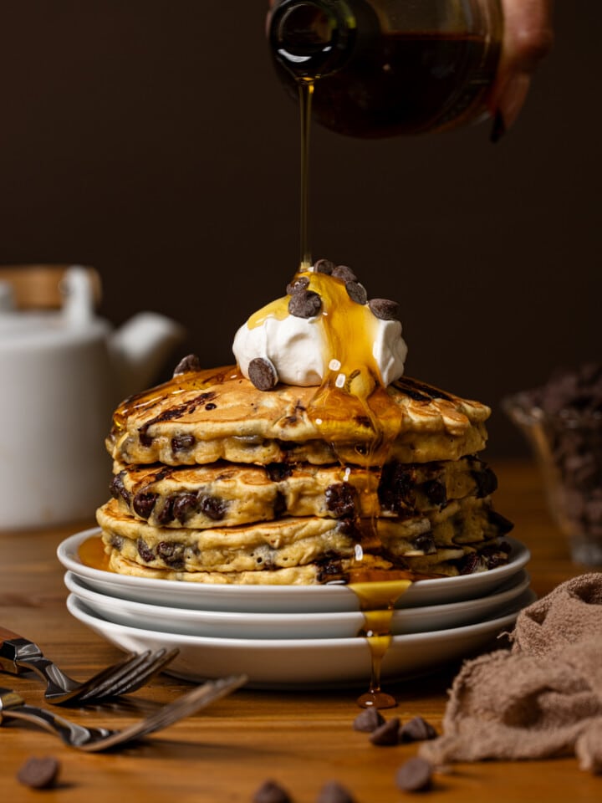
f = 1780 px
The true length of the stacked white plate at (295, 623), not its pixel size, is 17cm.
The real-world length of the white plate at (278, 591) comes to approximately 18cm.
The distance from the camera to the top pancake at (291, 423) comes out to 70cm.
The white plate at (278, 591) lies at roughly 68cm from the camera.
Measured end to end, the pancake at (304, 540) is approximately 16cm.
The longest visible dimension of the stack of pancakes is 15cm.
